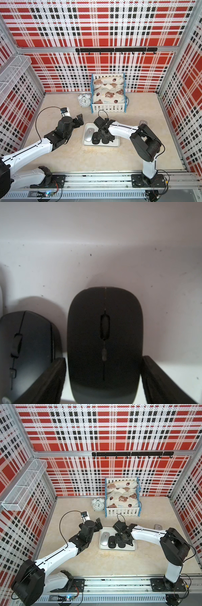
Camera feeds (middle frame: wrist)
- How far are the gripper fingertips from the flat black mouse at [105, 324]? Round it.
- 0.04 metres
